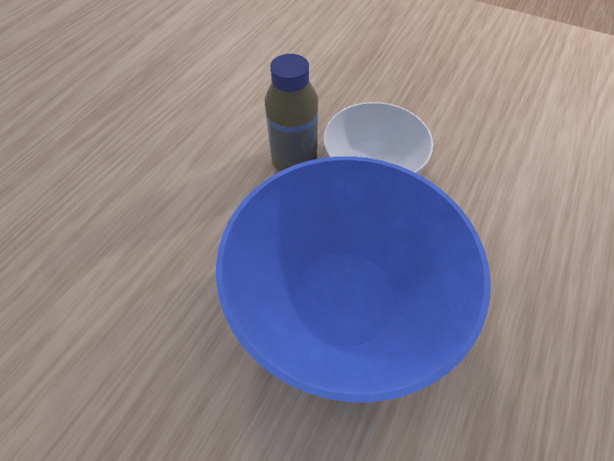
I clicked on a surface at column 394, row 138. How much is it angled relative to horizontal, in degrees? ~41°.
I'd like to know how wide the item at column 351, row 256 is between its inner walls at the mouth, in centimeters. ~16.6 centimeters.
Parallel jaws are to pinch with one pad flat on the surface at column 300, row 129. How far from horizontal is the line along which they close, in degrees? ~0°.
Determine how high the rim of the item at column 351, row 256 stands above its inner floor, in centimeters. ~6.6 centimeters.
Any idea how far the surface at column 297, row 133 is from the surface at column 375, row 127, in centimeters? ~10.2 centimeters.
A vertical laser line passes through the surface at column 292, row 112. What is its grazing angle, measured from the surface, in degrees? ~24°.
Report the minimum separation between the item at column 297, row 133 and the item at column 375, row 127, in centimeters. ~0.6 centimeters.
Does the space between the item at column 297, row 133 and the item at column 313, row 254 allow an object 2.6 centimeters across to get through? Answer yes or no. Yes.
